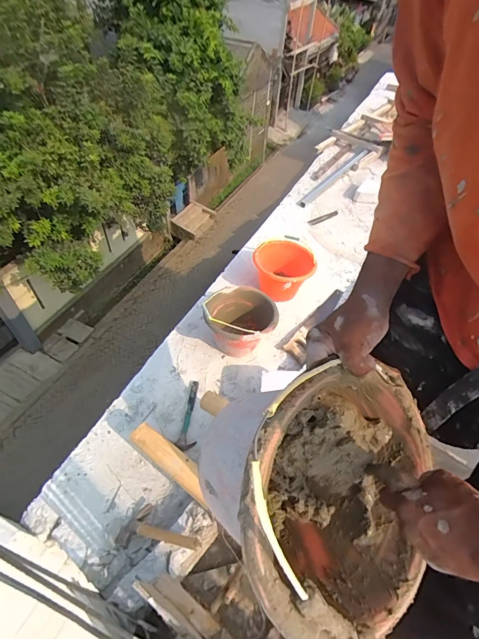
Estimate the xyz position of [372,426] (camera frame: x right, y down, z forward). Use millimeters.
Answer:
(174, 140, 456)

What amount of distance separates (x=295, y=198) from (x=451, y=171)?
2.103 meters

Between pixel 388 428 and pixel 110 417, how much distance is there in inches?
41.72

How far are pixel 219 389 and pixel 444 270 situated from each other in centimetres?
104.8

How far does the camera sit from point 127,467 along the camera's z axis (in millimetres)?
1145

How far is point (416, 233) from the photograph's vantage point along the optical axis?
35.6 cm

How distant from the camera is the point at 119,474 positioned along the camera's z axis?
1128 millimetres

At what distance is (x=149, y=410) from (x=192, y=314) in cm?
46.4

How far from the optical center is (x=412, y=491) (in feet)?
1.180

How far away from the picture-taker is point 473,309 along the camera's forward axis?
1.217ft

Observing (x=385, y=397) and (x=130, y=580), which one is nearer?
(x=385, y=397)

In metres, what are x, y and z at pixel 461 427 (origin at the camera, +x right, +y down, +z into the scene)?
(0.278, 0.135, 0.435)

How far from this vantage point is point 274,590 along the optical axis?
28.2 cm

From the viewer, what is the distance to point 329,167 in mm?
2501

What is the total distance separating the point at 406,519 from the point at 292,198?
2102mm

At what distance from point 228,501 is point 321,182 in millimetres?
2364

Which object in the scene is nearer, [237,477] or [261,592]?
[261,592]

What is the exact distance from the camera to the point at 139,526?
102.2 centimetres

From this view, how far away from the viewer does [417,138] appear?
1.097 feet

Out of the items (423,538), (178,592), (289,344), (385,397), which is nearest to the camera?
(423,538)

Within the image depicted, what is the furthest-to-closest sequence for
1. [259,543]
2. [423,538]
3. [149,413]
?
1. [149,413]
2. [423,538]
3. [259,543]

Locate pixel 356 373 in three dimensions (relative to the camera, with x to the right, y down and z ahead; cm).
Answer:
(11.9, 5.5, 35.4)
